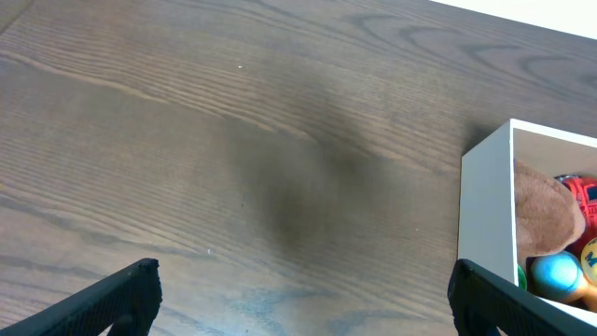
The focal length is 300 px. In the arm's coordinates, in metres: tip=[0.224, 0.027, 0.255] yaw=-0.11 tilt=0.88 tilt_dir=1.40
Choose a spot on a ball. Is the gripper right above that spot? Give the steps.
Ball: pixel (556, 270)
Going straight down, the gripper lands at: (281, 297)
Offset right in the image ≈ 0.293 m
Offset up in the image ≈ 0.026 m
Image right, in the arm's axes = (cos(yaw), sin(yaw)) = (cos(-0.11), sin(-0.11)) = (0.994, -0.110)
Image up, in the arm's axes = (-sin(yaw), cos(yaw)) = (0.110, 0.994)
Move = offset right × image right + offset up × image up = 0.293 × (0.994, -0.110) + 0.026 × (0.110, 0.994) = (0.294, -0.006) m
Target = tip + move = (0.224, 0.027) + (0.294, -0.006) = (0.518, 0.021) m
Distance to move = √(0.294² + (-0.006)²) = 0.294 m
Lined up (within 0.02 m)? 0.294 ≥ 0.02, so no
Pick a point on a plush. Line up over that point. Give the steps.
Plush: pixel (550, 219)
Going straight down, the gripper lands at: (281, 297)
Offset right in the image ≈ 0.273 m
Offset up in the image ≈ 0.072 m
Image right, in the arm's axes = (cos(yaw), sin(yaw)) = (cos(-0.11), sin(-0.11)) = (0.994, -0.110)
Image up, in the arm's axes = (-sin(yaw), cos(yaw)) = (0.110, 0.994)
Move = offset right × image right + offset up × image up = 0.273 × (0.994, -0.110) + 0.072 × (0.110, 0.994) = (0.279, 0.042) m
Target = tip + move = (0.224, 0.027) + (0.279, 0.042) = (0.503, 0.069) m
Distance to move = √(0.279² + 0.042²) = 0.282 m
Lined up before moving (within 0.02 m)? 0.282 ≥ 0.02, so no
